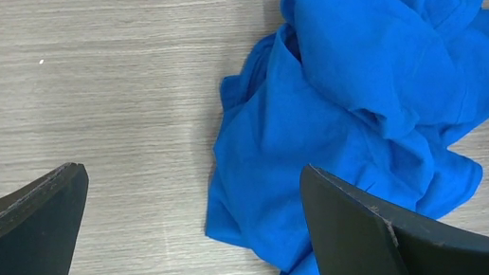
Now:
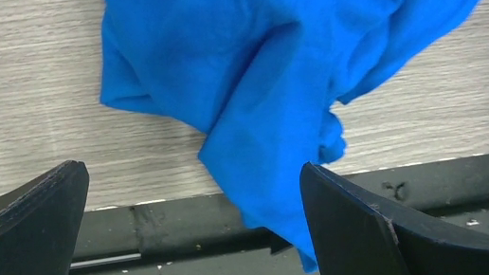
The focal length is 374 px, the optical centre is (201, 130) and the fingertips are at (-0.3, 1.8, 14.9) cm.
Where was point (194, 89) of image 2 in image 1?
[279, 244]
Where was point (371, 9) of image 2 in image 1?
[404, 200]
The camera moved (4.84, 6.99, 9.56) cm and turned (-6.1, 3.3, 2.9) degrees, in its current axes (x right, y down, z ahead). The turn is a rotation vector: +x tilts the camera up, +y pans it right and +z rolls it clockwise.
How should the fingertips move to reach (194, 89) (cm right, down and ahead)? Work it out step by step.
Same point in image 1: (279, 244)
Lens distortion: small
Without the rotation = (279, 244) rotated by (6.1, -3.3, -2.9) degrees = (260, 197)
Parallax in y = 197 − 89 = 108 px
Pixels from centre = 197 − 130 = 67 px
Depth = (focal length × move down − pixels from centre × move ahead) ÷ parallax = (374 × 6.99 − 67 × 9.56) ÷ 108 = (2614.26 − 640.52) ÷ 108 = 1973.74 ÷ 108 = 18.3 cm
Right of the camera = (x − centre x) × depth ÷ focal length = (194 − 201) × 18.3 ÷ 374 = -0.3 cm
Down from the camera = (y − centre y) × depth ÷ focal length = (89 − 130) × 18.3 ÷ 374 = -2.0 cm
Offset = (right, down, depth) − fingertips = (-0.3, -2.0, 18.3) − (-0.3, 1.8, 14.9) = (0.0, -3.8, 3.4) cm
Is that point where the fingertips would close? no
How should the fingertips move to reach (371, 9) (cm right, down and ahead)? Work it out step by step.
Same point in image 1: (404, 200)
Lens distortion: small
Without the rotation = (404, 200) rotated by (6.1, -3.3, -2.9) degrees = (377, 149)
Parallax in y = 149 − 9 = 140 px
Pixels from centre = 149 − 130 = 19 px
Depth = (focal length × move down − pixels from centre × move ahead) ÷ parallax = (374 × 6.99 − 19 × 9.56) ÷ 140 = (2614.26 − 181.64) ÷ 140 = 2432.62 ÷ 140 = 17.4 cm
Right of the camera = (x − centre x) × depth ÷ focal length = (371 − 201) × 17.4 ÷ 374 = 7.9 cm
Down from the camera = (y − centre y) × depth ÷ focal length = (9 − 130) × 17.4 ÷ 374 = -5.6 cm
Offset = (right, down, depth) − fingertips = (7.9, -5.6, 17.4) − (-0.3, 1.8, 14.9) = (8.2, -7.4, 2.5) cm
Is that point where the fingertips would close? no
